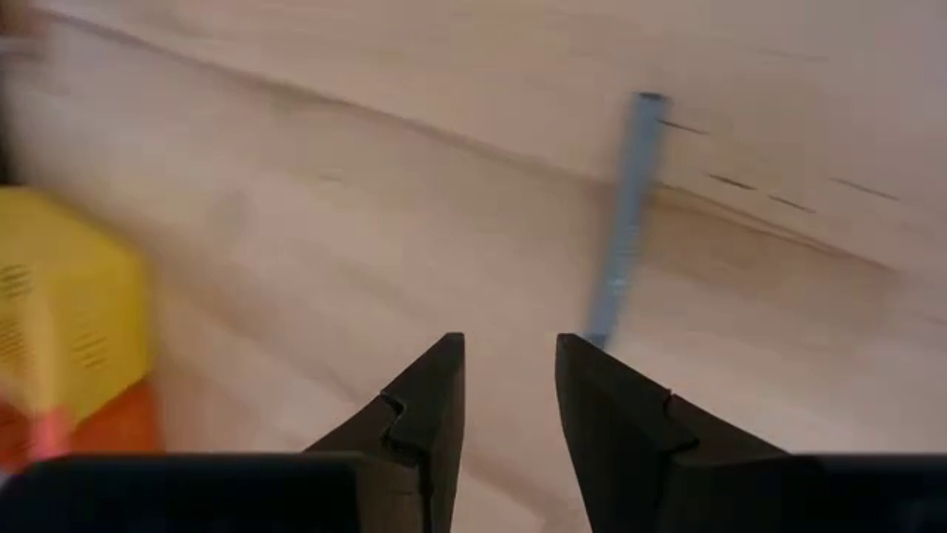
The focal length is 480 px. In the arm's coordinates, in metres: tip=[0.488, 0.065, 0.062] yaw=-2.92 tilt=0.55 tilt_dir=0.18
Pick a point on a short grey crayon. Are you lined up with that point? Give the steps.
Short grey crayon: pixel (622, 222)
Going straight down, the gripper lands at: (596, 276)
Offset right in the picture ≈ 0.006 m
Offset up in the picture ≈ 0.019 m
Picture right, in the arm's axes = (cos(yaw), sin(yaw)) = (cos(-2.92), sin(-2.92)) = (-0.976, -0.220)
Picture up, in the arm's axes = (-sin(yaw), cos(yaw)) = (0.220, -0.976)
Move = offset right * picture right + offset up * picture up = 0.006 * (-0.976, -0.220) + 0.019 * (0.220, -0.976) = (-0.002, -0.020) m
Target = tip + move = (0.488, 0.065) + (-0.002, -0.020) = (0.486, 0.045) m
Distance to move = sqrt((-0.002)^2 + (-0.020)^2) = 0.02010 m
Lined up (within 0.02 m)? 0.02010 >= 0.02, so no
